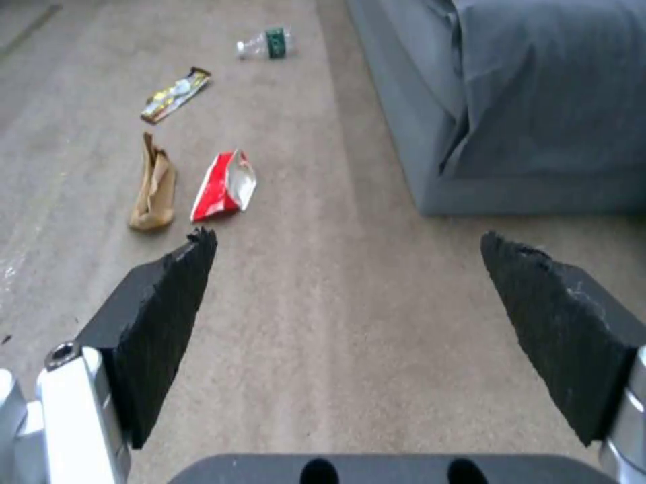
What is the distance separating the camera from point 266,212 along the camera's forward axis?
631mm

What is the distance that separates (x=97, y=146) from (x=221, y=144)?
0.27 meters

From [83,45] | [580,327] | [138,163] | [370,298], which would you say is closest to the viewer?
[580,327]

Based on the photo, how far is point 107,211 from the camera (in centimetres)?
61.6

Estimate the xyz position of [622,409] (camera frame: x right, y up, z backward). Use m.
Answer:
(0.065, -0.028, -0.071)

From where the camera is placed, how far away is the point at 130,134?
0.76 metres

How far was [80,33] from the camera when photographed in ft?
3.47

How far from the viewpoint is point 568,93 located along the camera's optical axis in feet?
1.50

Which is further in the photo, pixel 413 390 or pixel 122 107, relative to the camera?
pixel 122 107

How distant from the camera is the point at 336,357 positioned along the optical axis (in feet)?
1.54

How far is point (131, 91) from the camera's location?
866 mm

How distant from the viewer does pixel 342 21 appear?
1.22m

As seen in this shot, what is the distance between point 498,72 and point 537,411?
13.51 inches

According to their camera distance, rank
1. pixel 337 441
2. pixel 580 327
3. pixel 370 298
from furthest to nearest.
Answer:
pixel 370 298
pixel 337 441
pixel 580 327

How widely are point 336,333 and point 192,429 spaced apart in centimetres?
21.5

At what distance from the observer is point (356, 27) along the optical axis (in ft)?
3.67

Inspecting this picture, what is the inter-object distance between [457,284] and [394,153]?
298 millimetres

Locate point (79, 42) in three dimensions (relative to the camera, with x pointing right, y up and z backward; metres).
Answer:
(-0.776, 0.475, -1.025)

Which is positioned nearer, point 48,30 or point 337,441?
point 337,441

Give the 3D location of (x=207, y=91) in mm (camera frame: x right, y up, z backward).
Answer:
(-318, 307, -884)

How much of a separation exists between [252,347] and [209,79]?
2.154 ft

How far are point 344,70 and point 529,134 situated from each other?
2.054 feet
